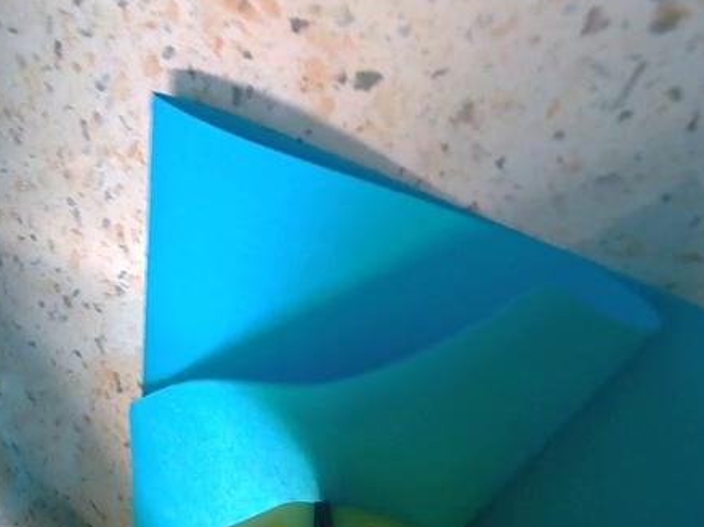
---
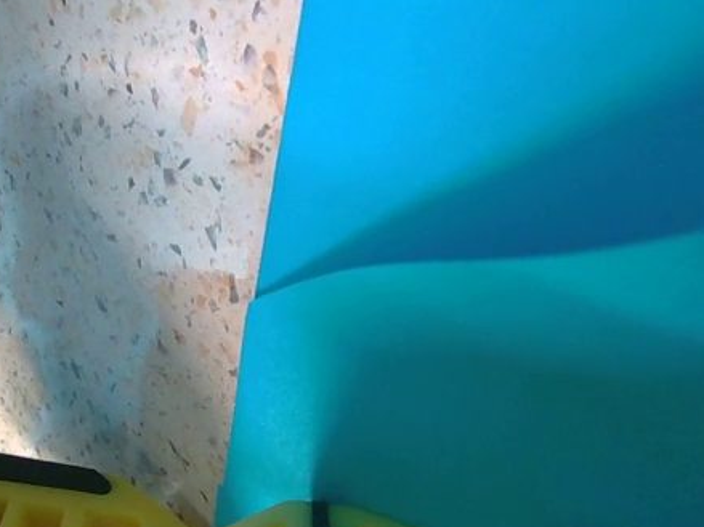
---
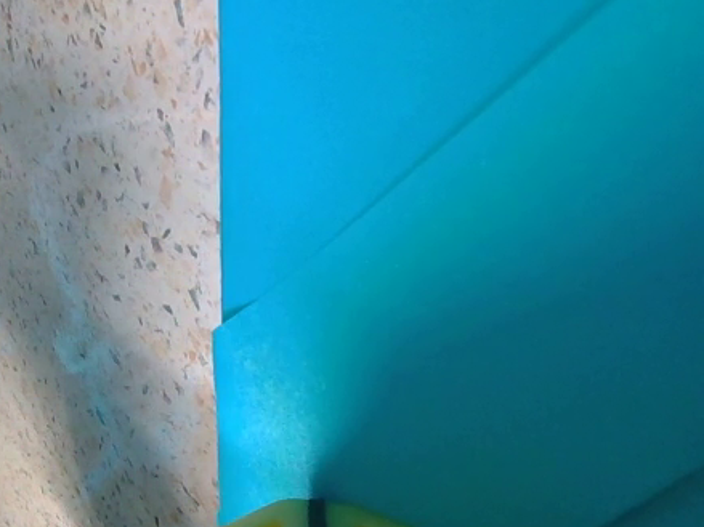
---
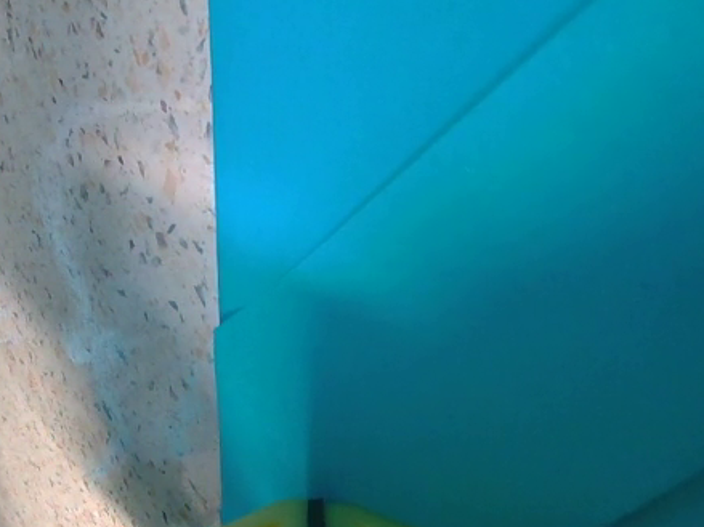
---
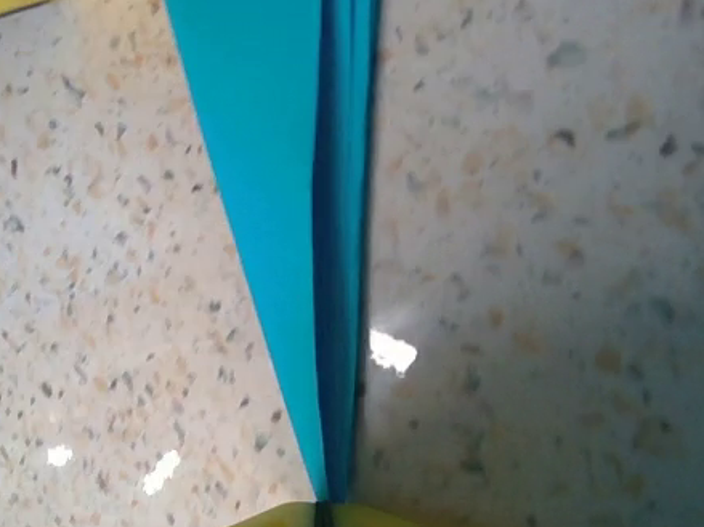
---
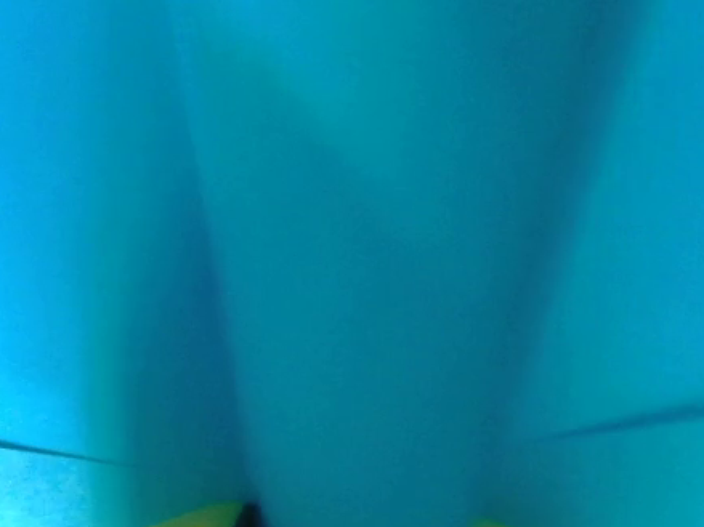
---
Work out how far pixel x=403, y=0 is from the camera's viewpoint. 7.6 cm
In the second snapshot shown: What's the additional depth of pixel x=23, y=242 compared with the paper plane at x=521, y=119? 8.5 cm
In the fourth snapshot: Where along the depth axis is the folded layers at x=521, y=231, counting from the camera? 6.0 cm
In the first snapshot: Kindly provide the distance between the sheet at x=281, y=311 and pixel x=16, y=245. 8.2 cm
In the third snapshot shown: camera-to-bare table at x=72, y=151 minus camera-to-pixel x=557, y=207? 6.6 cm
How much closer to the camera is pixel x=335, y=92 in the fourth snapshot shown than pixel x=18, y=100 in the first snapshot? 5.0 cm
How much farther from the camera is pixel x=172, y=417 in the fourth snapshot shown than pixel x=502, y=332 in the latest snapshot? 4.1 cm
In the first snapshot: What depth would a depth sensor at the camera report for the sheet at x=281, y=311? 8.7 cm
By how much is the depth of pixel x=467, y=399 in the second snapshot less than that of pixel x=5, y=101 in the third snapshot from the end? 7.0 cm
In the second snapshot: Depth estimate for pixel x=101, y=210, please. 11.5 cm
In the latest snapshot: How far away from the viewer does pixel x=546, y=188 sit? 8.0 cm
